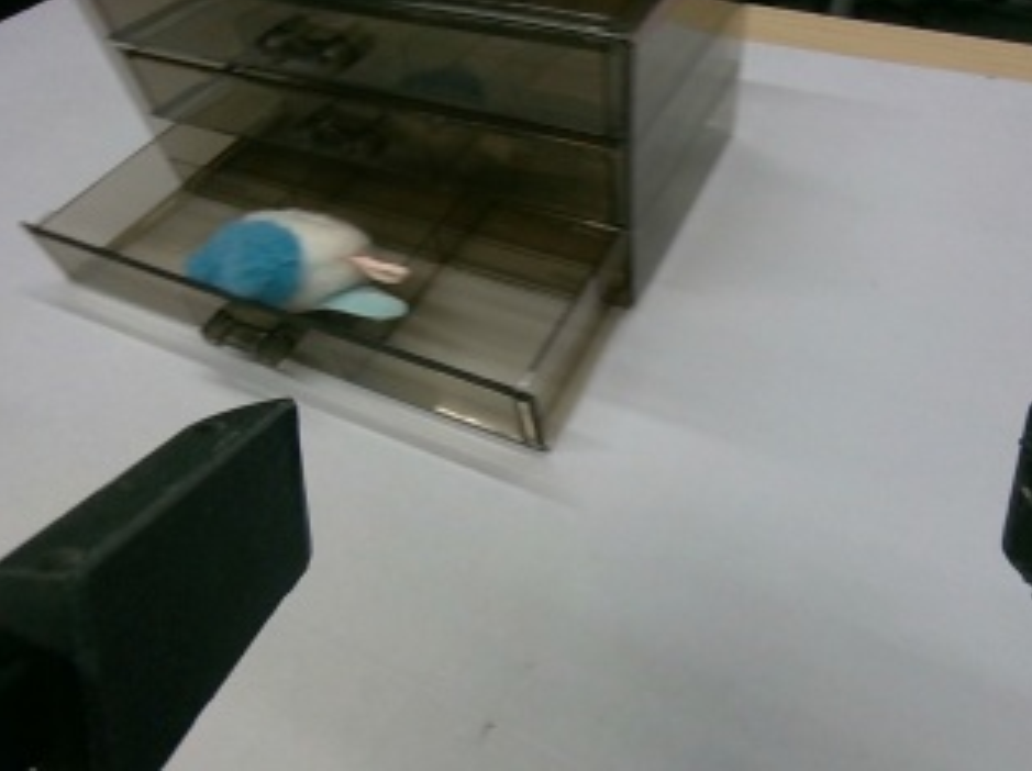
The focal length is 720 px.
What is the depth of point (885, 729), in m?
0.17
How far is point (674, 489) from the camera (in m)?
0.22
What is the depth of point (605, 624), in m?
0.20
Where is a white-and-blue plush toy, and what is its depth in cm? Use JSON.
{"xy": [285, 258], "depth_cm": 23.4}
